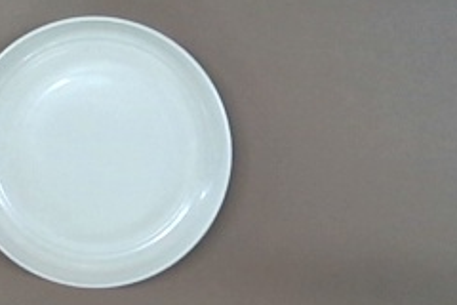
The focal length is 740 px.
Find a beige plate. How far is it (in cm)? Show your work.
Location: (98, 153)
Edge pixels: (95, 18), (95, 288)
Apparent span = 288 - 18 = 270 px
Real span ~ 20.1 cm
Depth = focal length * real span / apparent span = 740 * 20.1 / 270 = 55.1 cm
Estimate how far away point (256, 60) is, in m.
0.552
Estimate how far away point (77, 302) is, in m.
0.580
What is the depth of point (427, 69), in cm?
55.5
